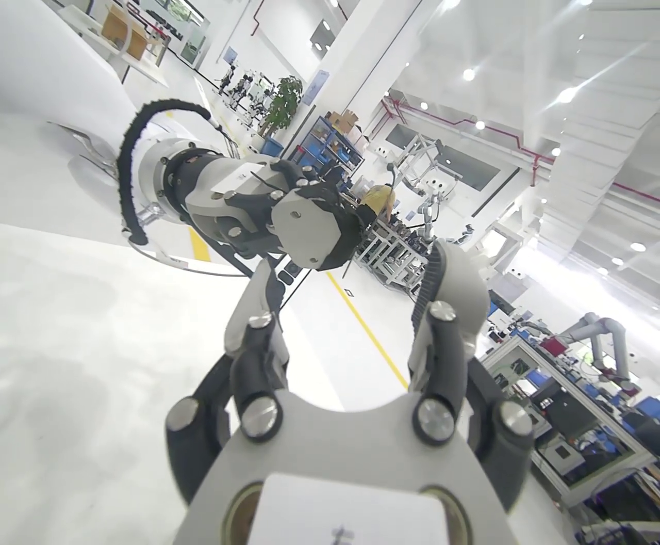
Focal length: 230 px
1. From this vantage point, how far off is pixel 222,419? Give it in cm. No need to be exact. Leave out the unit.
7
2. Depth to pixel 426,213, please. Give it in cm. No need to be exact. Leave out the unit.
374
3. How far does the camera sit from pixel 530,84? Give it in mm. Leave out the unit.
4076
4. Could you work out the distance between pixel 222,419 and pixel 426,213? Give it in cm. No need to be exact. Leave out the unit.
396
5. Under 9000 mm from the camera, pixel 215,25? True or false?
True
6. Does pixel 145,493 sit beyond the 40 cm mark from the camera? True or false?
False
